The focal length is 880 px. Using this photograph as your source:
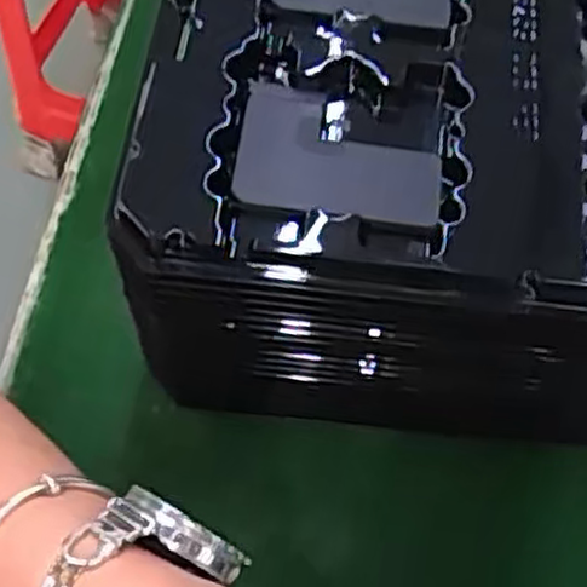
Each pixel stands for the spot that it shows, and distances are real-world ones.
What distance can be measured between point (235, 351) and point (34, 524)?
0.108m

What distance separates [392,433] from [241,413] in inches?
2.76

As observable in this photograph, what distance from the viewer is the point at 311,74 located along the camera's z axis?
358 millimetres

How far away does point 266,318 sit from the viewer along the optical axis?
33.8cm

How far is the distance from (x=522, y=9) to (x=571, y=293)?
134 millimetres

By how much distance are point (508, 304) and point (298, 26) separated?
0.489 feet

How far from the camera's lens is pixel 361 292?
316 mm

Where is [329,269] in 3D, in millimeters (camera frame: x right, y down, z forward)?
(13, -8, 309)

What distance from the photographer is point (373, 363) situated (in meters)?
0.352

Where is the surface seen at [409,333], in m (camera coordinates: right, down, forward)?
(0.044, 0.015, 0.331)

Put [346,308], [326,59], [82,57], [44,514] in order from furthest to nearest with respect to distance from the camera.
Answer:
[82,57] > [326,59] > [346,308] > [44,514]

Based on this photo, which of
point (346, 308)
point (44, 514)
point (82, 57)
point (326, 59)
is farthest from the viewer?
point (82, 57)

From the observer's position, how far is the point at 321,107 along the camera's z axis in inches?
13.92

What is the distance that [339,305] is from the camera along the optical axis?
323 mm

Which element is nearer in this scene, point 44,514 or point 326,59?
point 44,514

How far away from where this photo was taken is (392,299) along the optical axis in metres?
0.317

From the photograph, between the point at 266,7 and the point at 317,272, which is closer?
the point at 317,272

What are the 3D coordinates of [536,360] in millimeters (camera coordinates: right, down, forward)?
(95, 26, 337)

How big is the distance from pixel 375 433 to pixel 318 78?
0.514 feet

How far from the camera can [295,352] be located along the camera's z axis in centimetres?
35.2

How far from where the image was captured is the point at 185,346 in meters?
0.370

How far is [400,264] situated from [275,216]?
0.051 m

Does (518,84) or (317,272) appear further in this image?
(518,84)
